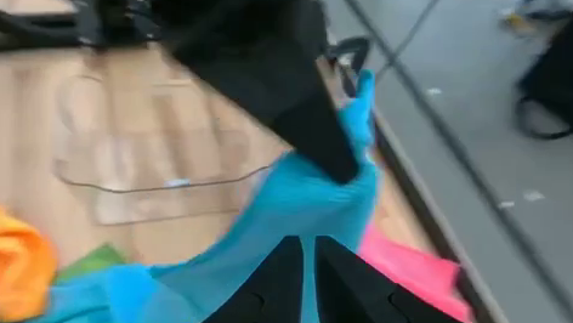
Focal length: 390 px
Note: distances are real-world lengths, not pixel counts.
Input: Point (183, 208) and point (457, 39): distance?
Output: around 279.0 centimetres
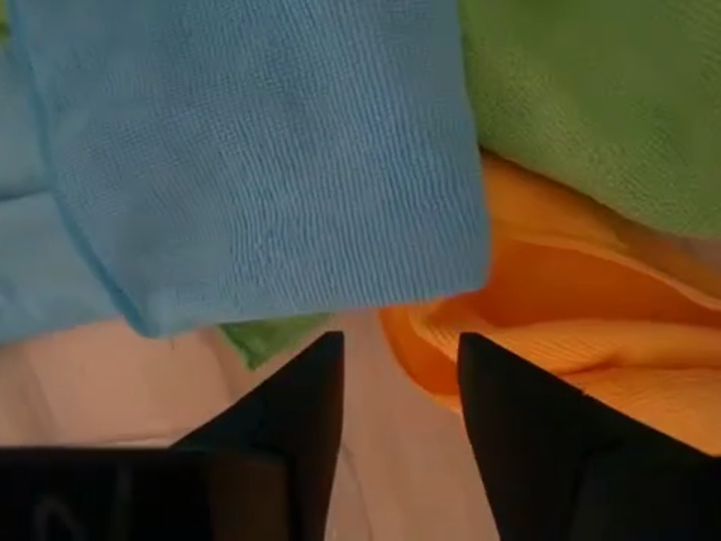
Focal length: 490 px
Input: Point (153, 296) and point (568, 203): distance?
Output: around 14.6 centimetres
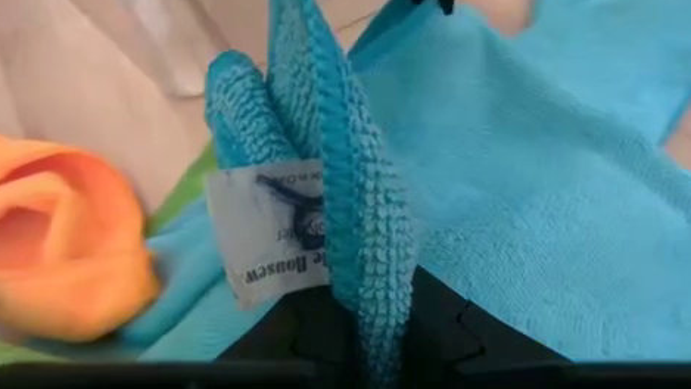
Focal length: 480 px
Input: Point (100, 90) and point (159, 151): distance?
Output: around 6.9 centimetres
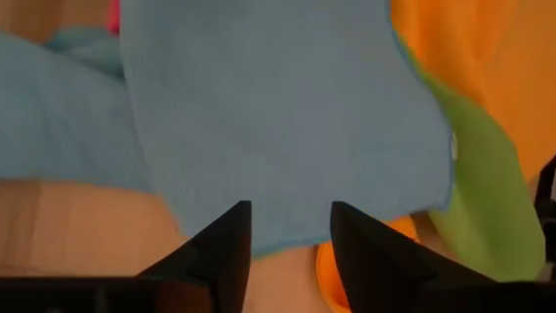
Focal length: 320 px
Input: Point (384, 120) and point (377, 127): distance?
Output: around 0.7 centimetres
